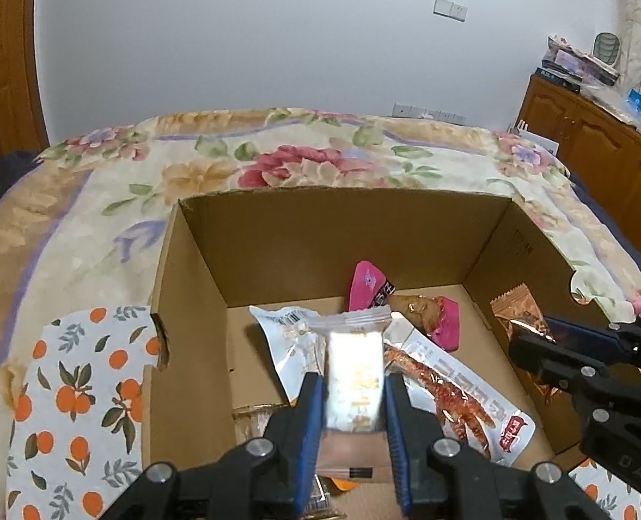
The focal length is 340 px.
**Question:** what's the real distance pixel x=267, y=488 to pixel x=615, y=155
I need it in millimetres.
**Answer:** Around 1661 mm, point to point.

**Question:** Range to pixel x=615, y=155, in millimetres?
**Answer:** The camera is 982 mm from pixel x=615, y=155.

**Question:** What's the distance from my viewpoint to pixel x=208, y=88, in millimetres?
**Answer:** Depth: 1358 mm.

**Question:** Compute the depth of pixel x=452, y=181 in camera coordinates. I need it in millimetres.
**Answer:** Roughly 636 mm from the viewpoint.

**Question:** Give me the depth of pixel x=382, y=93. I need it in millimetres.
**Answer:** 1505 mm or so.

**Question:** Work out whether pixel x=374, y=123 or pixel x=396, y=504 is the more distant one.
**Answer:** Pixel x=374, y=123 sits farther back.

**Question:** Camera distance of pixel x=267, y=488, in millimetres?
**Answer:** Somewhere near 65 mm.

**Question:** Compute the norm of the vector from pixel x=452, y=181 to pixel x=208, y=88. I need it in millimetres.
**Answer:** Roughly 1252 mm.

